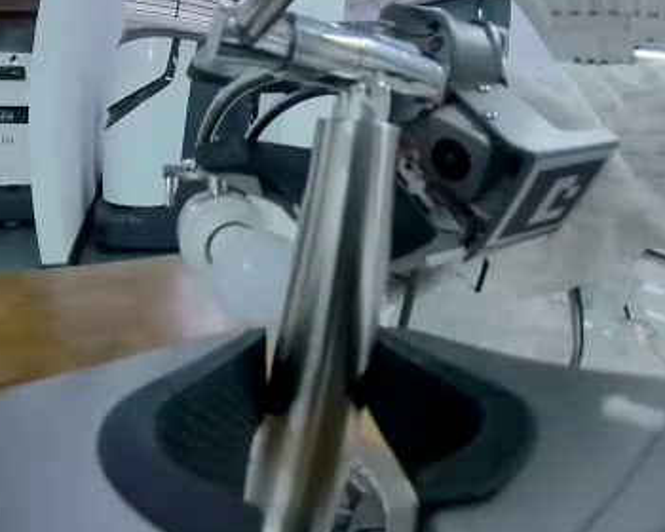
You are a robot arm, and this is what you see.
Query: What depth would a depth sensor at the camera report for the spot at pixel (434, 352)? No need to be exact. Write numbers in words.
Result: eight centimetres
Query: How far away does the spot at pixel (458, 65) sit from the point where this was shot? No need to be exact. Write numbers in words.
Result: nine centimetres
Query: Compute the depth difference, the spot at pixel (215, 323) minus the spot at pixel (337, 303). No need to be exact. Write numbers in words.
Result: twenty-two centimetres
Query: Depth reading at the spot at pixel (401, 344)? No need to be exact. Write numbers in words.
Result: nine centimetres
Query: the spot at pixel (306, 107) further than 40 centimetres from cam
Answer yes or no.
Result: yes
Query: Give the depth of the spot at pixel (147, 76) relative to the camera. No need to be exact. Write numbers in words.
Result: eighty-three centimetres
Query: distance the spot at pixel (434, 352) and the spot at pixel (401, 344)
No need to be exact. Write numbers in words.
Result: one centimetre
